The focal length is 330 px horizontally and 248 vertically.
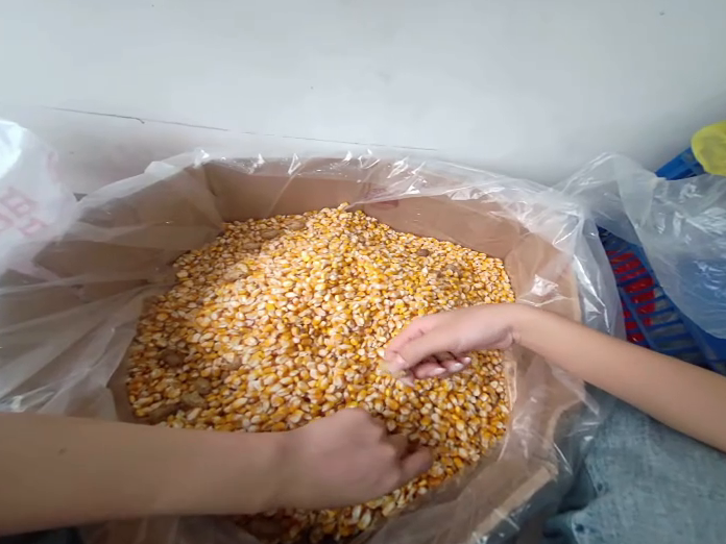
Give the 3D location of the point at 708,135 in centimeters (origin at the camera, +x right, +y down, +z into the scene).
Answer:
(31.9, -16.7, 25.5)

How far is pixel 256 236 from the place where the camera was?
464 millimetres

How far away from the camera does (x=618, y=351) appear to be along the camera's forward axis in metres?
0.21

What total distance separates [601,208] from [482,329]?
8.70 inches

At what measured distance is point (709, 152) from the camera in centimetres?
25.2

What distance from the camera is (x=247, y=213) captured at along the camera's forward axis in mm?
455

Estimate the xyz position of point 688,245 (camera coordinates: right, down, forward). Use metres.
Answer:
(0.304, -0.033, 0.272)

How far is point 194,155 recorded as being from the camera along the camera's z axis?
0.35 metres

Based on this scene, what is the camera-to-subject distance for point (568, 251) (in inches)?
11.67

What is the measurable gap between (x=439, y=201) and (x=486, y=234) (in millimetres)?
89

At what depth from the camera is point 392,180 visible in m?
0.40

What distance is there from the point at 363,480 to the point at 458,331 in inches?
5.39

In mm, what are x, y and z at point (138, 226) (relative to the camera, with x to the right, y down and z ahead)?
(-214, -61, 341)

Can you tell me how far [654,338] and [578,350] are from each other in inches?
10.25

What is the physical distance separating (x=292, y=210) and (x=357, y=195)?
0.324ft

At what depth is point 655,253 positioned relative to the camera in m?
0.27

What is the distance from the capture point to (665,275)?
10.04 inches
